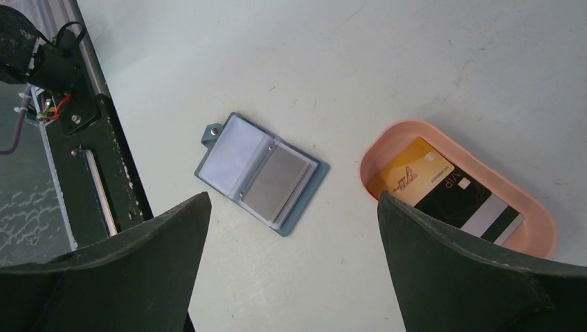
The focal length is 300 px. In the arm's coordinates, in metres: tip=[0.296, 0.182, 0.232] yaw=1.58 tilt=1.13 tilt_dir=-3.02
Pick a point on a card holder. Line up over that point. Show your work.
Card holder: at (268, 176)
Spot straight below the gripper: (337, 220)
Error right in the image ≈ -0.084 m
Error up in the image ≈ 0.055 m
Image right, in the arm's axes = (cos(yaw), sin(yaw)) = (cos(1.58), sin(1.58)) = (-0.009, 1.000)
Image up, in the arm's axes = (-sin(yaw), cos(yaw)) = (-1.000, -0.009)
Move = error right * image right + error up * image up = -0.084 * (-0.009, 1.000) + 0.055 * (-1.000, -0.009) = (-0.054, -0.084) m
New position = tip + move = (0.296, 0.182) + (-0.054, -0.084) = (0.242, 0.098) m
Length of the move = sqrt((-0.054)^2 + (-0.084)^2) = 0.100 m
Lined up to begin with (within 0.02 m)? 0.100 >= 0.02, so no
